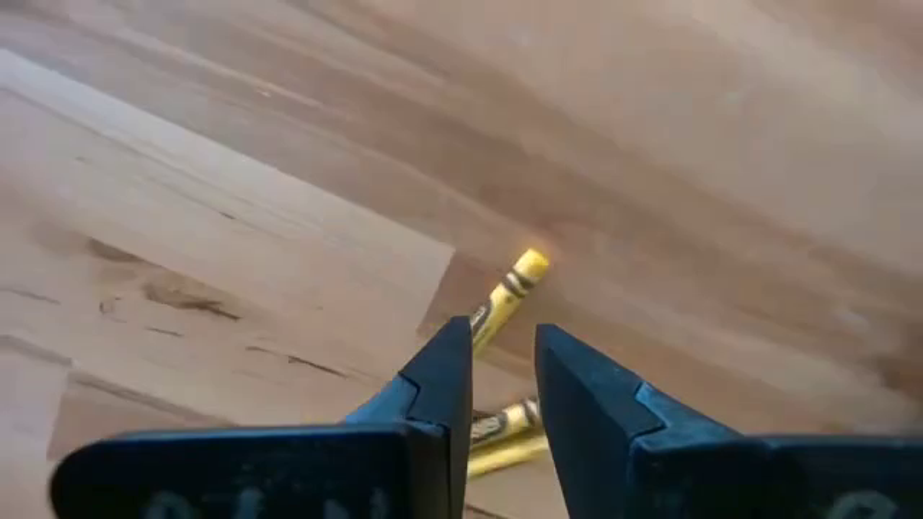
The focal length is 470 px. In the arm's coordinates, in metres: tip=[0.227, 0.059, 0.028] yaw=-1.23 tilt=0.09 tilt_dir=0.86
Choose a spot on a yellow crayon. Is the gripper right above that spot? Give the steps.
Yellow crayon: at (492, 315)
Going straight down, the gripper lands at: (509, 282)
Error right in the picture ≈ -0.005 m
Error up in the picture ≈ -0.012 m
Picture right, in the arm's axes = (cos(yaw), sin(yaw)) = (cos(-1.23), sin(-1.23)) = (0.334, -0.942)
Picture up, in the arm's axes = (-sin(yaw), cos(yaw)) = (0.942, 0.334)
Move = error right · picture right + error up · picture up = -0.005 · (0.334, -0.942) + (-0.012) · (0.942, 0.334) = (-0.013, 0.001) m
Goal = tip + move = (0.227, 0.059) + (-0.013, 0.001) = (0.214, 0.060) m
Length of the move = √((-0.013)² + 0.001²) = 0.013 m
Lined up (within 0.02 m)? 0.013 < 0.02, so yes
